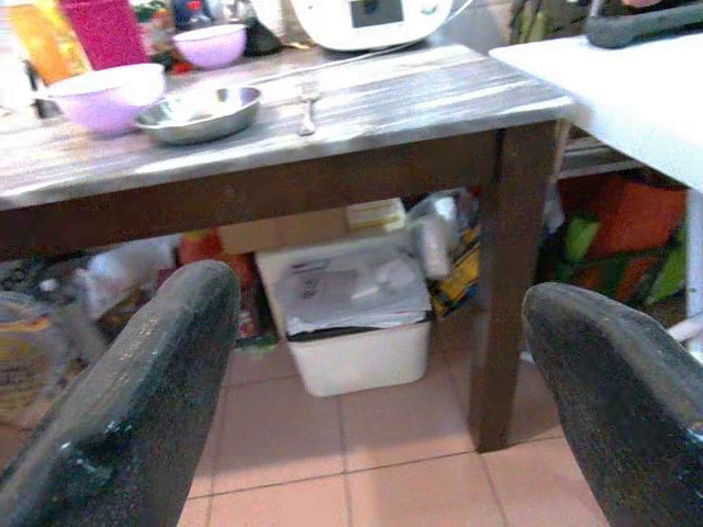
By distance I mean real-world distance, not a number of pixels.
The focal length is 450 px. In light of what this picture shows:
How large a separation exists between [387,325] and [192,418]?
885mm

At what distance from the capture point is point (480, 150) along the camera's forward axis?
1.664 feet

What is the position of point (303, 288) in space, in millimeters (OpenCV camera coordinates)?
(-117, 54, 1003)

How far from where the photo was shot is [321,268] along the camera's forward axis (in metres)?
1.050

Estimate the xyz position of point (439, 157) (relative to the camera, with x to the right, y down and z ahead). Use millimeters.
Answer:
(94, -119, 501)

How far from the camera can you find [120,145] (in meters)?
0.544

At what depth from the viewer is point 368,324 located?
94.1 cm

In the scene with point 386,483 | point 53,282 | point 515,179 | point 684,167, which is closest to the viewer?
point 684,167

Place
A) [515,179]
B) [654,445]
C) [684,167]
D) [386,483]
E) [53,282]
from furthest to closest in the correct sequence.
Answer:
[53,282] > [386,483] > [515,179] > [684,167] > [654,445]

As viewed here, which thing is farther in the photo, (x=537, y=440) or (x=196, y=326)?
(x=537, y=440)

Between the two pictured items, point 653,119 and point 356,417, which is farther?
point 356,417

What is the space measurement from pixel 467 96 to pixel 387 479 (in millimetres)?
731

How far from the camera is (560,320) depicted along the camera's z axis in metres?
0.090

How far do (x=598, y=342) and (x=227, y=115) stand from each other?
471 millimetres

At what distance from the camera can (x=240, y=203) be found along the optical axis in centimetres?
51.5

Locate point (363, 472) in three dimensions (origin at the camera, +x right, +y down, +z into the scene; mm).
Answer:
(14, 425, 910)

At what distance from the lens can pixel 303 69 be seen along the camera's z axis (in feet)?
2.532

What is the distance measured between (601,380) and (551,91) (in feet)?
1.684

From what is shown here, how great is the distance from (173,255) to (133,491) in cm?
124.1

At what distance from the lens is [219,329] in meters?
0.088

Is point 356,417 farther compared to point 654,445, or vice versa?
point 356,417

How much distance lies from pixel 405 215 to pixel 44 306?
857 millimetres

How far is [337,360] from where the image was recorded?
1.006 m
